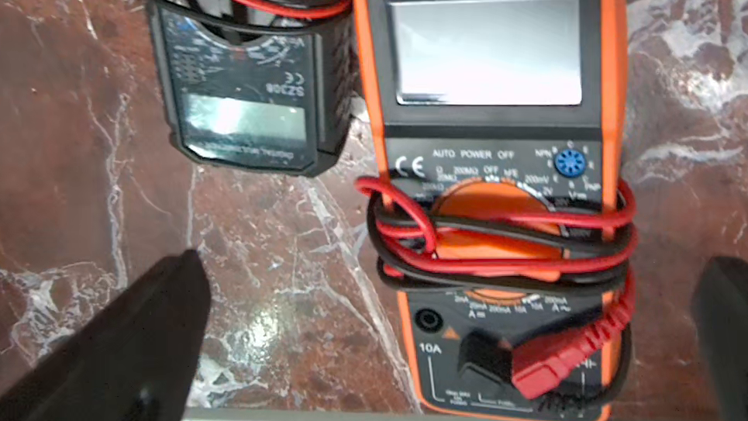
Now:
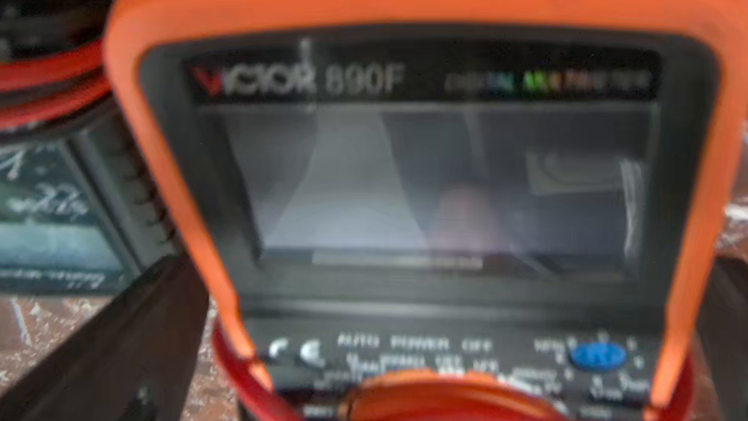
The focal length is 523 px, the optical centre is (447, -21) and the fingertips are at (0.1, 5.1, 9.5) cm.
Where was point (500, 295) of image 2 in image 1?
[517, 118]
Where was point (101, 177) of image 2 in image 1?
[318, 69]
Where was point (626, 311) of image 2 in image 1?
[582, 130]
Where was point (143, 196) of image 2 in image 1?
[336, 80]
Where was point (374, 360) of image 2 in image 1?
[450, 171]
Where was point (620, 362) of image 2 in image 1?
[582, 168]
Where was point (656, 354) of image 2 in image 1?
[600, 159]
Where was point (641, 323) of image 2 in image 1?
[590, 136]
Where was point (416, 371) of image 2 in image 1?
[473, 179]
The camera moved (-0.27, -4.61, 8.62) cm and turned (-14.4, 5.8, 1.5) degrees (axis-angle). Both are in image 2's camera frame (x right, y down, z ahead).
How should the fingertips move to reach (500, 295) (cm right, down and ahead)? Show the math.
Same point in image 1: (517, 118)
Lens distortion: small
Corrected for the turn = (517, 118) rotated by (14.4, -5.8, -1.5) degrees = (464, -18)
Disparity in y = -18 - 295 = -313 px
Pixels from centre = -18 - (-21) = 3 px
Depth = (focal length × move down - pixels from centre × move ahead) / disparity = (523 × (-4.61) - 3 × 8.62) / (-313) = (-2411.03 - 25.86) / (-313) = -2436.89 / (-313) = 7.8 cm
Right of the camera ≈ 0.8 cm
Down from the camera ≈ 4.4 cm
From the fingertips = (right, down, depth) - fingertips = (0.8, 4.4, 7.8) - (0.1, 5.1, 9.5) = (0.7, -0.7, -1.7) cm
If I closed now, would that point be between the fingertips? maybe
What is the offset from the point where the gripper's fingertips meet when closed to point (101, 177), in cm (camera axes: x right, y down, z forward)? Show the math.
Same point in image 1: (318, 69)
Lens distortion: small
Corrected for the turn = (318, 69) rotated by (14.4, -5.8, -1.5) degrees = (263, -59)
Disparity in y = -59 - 177 = -236 px
Pixels from centre = -59 - (-21) = -38 px
Depth = (focal length × move down - pixels from centre × move ahead) / disparity = (523 × (-4.61) - (-38) × 8.62) / (-236) = (-2411.03 - (-327.56)) / (-236) = -2083.47 / (-236) = 8.8 cm
Right of the camera ≈ -5.8 cm
Down from the camera ≈ 3.1 cm
From the fingertips = (right, down, depth) - fingertips = (-5.8, 3.1, 8.8) - (0.1, 5.1, 9.5) = (-5.9, -2.0, -0.7) cm
If I closed now, would that point be between the fingertips? no
